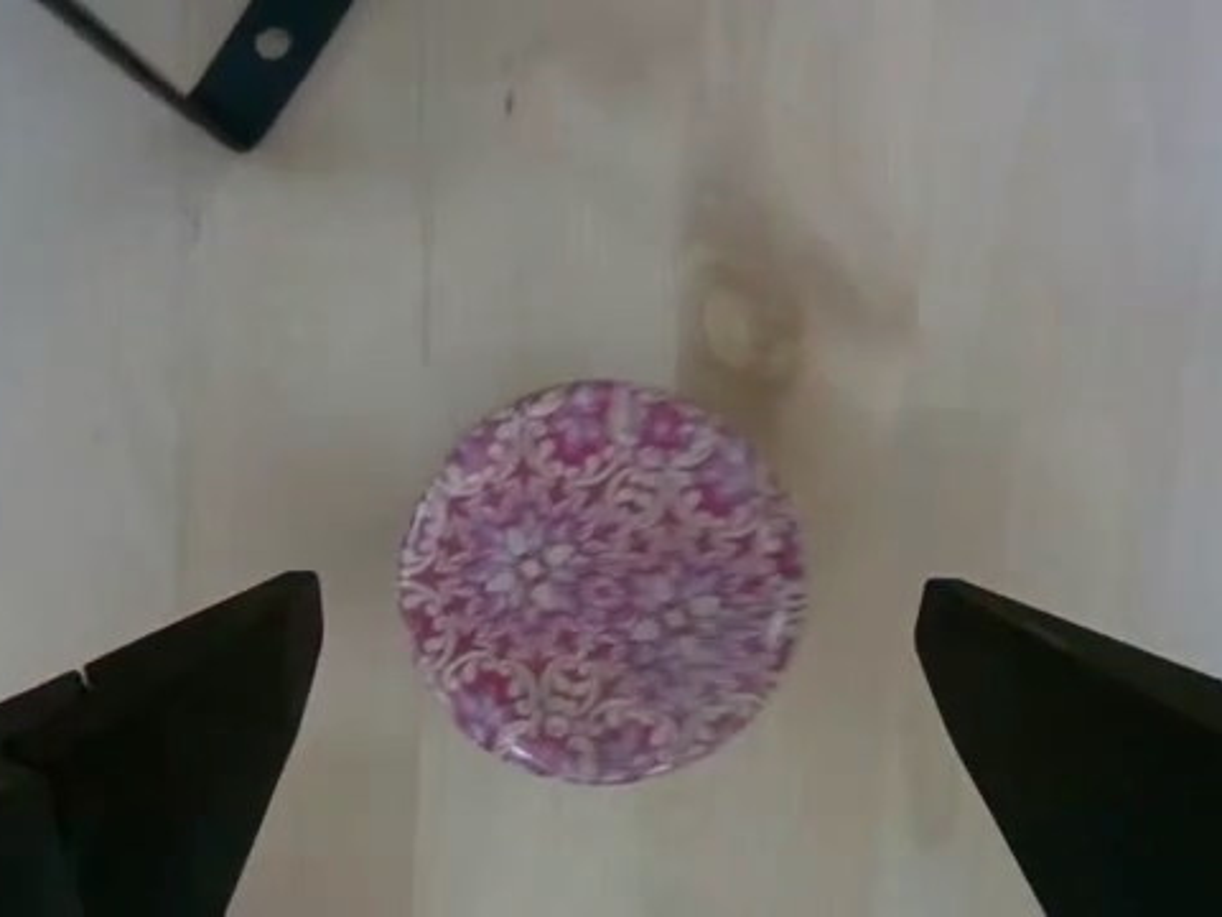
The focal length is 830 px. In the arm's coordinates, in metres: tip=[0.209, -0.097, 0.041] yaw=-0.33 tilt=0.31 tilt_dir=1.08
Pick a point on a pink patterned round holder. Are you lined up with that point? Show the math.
Pink patterned round holder: at (604, 584)
Where the gripper would land: (603, 592)
Offset right in the image ≈ 0.001 m
Offset up in the image ≈ 0.001 m
Image right, in the arm's axes = (cos(yaw), sin(yaw)) = (cos(-0.33), sin(-0.33)) = (0.946, -0.324)
Image up, in the arm's axes = (-sin(yaw), cos(yaw)) = (0.324, 0.946)
Move = offset right × image right + offset up × image up = 0.001 × (0.946, -0.324) + 0.001 × (0.324, 0.946) = (0.001, 0.001) m
New position = tip + move = (0.209, -0.097) + (0.001, 0.001) = (0.210, -0.096) m
Length of the move = √(0.001² + 0.001²) = 0.001 m
Lined up (within 0.02 m)? 0.001 < 0.02, so yes
